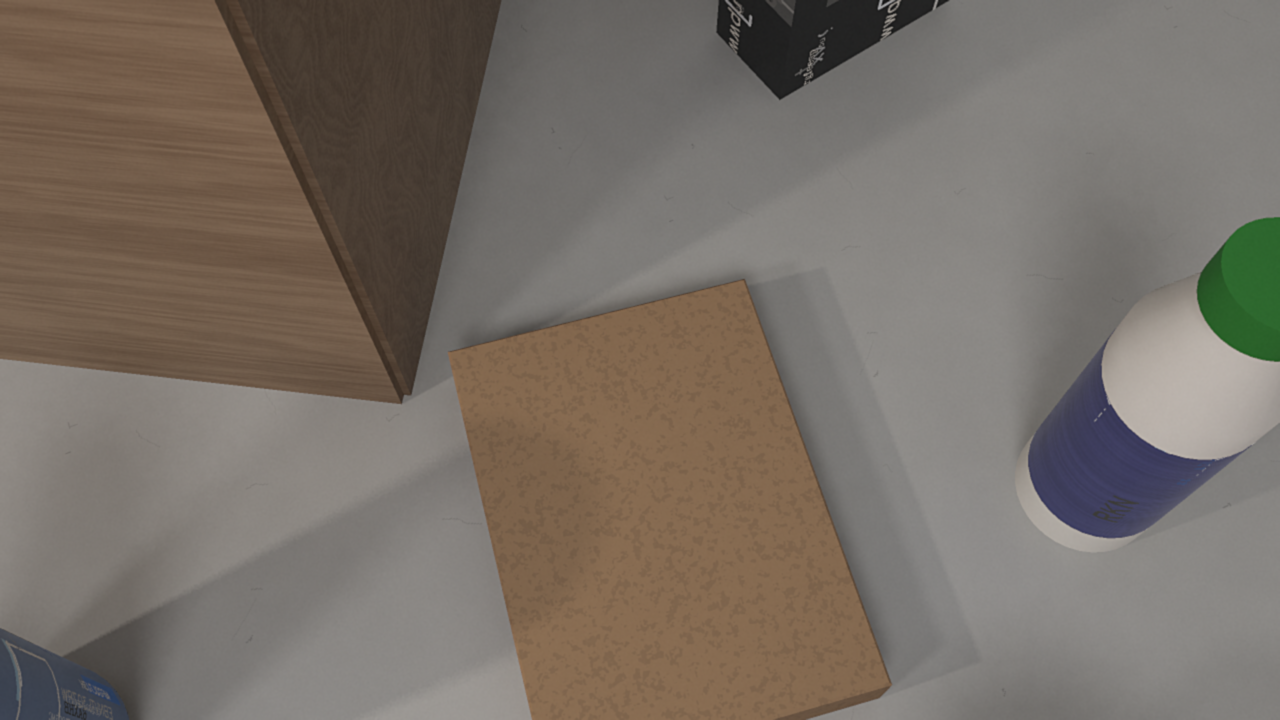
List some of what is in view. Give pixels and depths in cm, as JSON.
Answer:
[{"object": "bottle", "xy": [1162, 401], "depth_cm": 28.8}]

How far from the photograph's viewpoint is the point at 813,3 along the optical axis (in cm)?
41.0

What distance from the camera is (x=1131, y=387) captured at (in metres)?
0.295

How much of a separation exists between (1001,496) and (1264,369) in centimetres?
12.2

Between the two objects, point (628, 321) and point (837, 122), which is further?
point (837, 122)

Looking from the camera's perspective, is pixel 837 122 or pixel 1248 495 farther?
pixel 837 122

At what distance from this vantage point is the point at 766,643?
0.338 m

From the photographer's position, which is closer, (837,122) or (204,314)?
(204,314)

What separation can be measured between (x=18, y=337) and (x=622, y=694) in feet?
0.751

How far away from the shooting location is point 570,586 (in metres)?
0.346

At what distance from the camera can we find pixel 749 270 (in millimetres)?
419

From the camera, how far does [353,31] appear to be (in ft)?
0.980

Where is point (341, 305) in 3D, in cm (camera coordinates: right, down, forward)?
(-8.5, -1.5, 33.5)

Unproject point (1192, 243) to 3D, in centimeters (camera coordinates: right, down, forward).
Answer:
(19.8, -4.2, 42.2)

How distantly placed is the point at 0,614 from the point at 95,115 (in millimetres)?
185

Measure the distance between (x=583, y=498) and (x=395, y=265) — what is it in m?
0.091

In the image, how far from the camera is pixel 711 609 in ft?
1.124

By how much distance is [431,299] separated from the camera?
0.411 m
